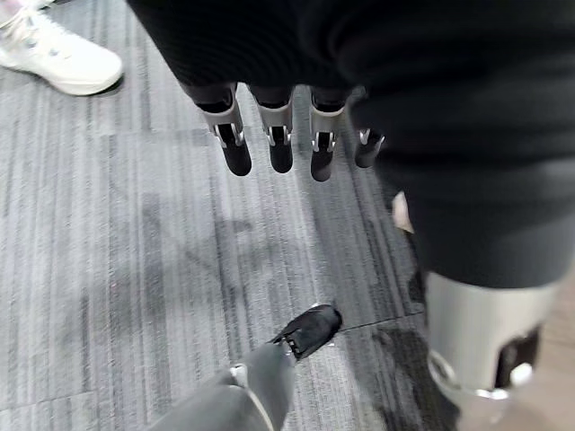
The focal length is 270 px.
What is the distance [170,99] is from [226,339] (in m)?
0.54

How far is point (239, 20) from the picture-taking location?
0.06 m

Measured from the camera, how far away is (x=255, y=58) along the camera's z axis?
7.3 centimetres

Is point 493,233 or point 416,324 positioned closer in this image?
point 493,233

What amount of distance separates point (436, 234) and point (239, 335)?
1.712ft

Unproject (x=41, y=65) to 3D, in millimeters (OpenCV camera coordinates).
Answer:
(-520, -326, 551)

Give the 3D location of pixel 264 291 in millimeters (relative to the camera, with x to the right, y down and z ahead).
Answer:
(-61, 135, 543)

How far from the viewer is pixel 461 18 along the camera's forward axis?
43 millimetres

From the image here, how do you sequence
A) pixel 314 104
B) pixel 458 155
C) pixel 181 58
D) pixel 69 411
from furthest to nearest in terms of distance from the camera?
pixel 69 411 → pixel 314 104 → pixel 181 58 → pixel 458 155

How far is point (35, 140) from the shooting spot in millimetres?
569

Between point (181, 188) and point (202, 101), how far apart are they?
0.51 meters

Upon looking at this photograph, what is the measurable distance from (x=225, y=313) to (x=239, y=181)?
27.4 cm

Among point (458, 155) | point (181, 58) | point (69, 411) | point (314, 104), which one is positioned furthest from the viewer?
point (69, 411)

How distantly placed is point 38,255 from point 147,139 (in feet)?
1.03

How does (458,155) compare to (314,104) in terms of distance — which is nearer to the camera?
(458,155)

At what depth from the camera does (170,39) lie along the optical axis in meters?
0.07

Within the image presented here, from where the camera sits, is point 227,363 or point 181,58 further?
point 227,363

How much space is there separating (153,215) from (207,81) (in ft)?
1.80

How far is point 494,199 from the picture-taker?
0.05 metres

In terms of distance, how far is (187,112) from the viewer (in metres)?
0.62

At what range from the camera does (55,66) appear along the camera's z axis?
0.56m

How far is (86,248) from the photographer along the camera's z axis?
543mm

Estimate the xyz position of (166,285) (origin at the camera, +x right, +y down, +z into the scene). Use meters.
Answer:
(-0.253, 0.122, 0.536)
